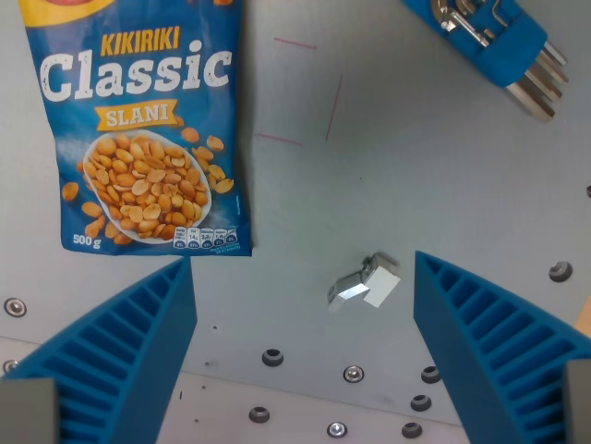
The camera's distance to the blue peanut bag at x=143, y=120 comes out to 46.1 cm.
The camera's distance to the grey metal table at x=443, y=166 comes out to 53.0 cm.
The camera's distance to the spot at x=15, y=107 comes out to 52.0 cm.
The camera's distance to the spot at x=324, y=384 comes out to 67.1 cm.
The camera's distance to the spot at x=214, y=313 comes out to 62.2 cm.
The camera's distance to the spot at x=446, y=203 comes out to 54.9 cm.
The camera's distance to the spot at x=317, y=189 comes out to 54.3 cm.
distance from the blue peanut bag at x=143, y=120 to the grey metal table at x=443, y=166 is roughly 27.5 cm
